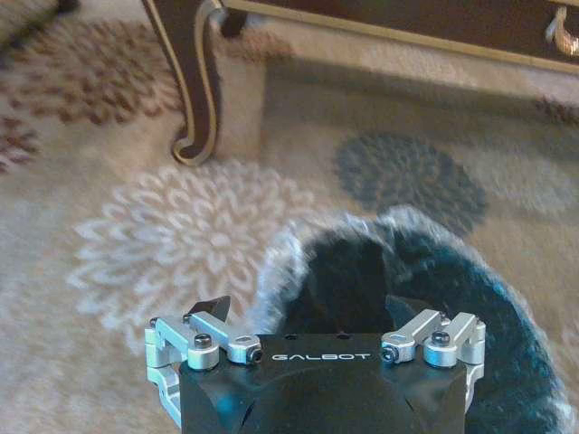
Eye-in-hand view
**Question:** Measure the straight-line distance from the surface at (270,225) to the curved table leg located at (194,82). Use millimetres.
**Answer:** ~282 mm

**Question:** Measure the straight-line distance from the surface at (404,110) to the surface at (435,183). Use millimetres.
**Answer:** ~336 mm

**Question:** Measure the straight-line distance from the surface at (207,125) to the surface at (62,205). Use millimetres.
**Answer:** ~288 mm

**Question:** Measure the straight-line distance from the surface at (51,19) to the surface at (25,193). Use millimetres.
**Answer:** ~763 mm

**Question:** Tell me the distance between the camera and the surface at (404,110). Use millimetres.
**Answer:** ~1073 mm

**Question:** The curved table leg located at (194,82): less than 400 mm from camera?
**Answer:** Nope

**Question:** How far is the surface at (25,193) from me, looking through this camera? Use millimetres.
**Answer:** ~611 mm

